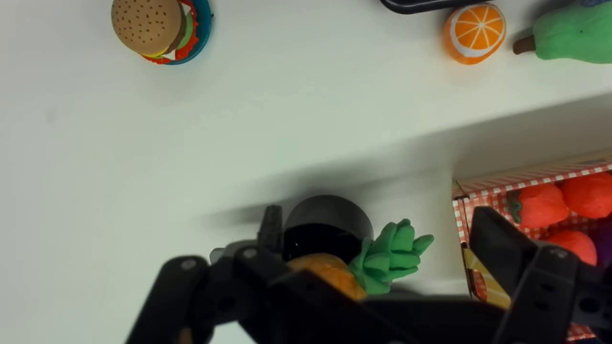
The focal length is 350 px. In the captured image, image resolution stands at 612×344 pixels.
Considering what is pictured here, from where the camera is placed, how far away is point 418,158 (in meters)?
0.414

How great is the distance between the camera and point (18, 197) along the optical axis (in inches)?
18.42

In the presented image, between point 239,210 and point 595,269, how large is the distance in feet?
1.253

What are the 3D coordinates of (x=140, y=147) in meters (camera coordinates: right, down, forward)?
(-0.207, -0.032, 0.434)

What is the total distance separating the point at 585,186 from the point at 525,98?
110mm

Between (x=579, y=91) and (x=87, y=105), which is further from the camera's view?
(x=87, y=105)

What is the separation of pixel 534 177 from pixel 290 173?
0.253 meters

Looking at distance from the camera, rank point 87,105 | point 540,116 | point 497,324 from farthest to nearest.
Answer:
point 87,105, point 540,116, point 497,324

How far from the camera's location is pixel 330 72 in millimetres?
392

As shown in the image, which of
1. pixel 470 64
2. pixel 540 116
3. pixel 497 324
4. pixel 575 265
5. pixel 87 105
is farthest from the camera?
pixel 87 105

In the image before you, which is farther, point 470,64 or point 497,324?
point 470,64

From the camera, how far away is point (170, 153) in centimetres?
43.3

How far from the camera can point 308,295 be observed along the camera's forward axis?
0.291 feet

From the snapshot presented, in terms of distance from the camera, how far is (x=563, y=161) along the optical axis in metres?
0.382

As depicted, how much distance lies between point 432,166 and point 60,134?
457 mm

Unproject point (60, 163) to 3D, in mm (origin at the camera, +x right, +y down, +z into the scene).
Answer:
(-316, -12, 448)

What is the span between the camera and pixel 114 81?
0.412 meters

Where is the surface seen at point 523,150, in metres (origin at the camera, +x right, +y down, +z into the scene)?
(0.248, -0.026, 0.403)

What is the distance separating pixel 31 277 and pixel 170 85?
0.362m

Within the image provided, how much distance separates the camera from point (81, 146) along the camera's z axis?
439 millimetres

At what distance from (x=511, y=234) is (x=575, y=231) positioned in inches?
13.64

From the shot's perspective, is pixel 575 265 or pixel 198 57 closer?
pixel 575 265

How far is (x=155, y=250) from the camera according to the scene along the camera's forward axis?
477 mm
